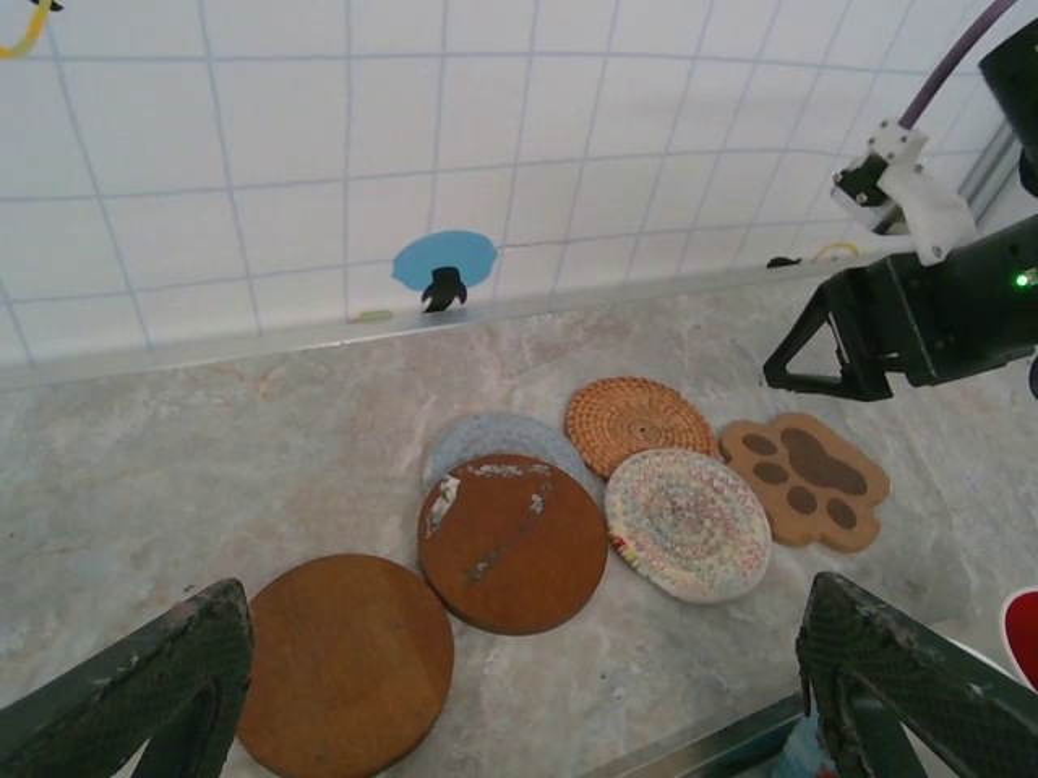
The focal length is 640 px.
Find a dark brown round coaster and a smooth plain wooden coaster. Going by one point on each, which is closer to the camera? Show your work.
Dark brown round coaster: pixel (510, 543), depth: about 35.8 cm
Smooth plain wooden coaster: pixel (344, 663), depth: about 30.2 cm
Comparison: 30.2 < 35.8
Closer: smooth plain wooden coaster
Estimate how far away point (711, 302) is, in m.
0.593
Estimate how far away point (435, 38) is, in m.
0.411
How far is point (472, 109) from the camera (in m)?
0.453
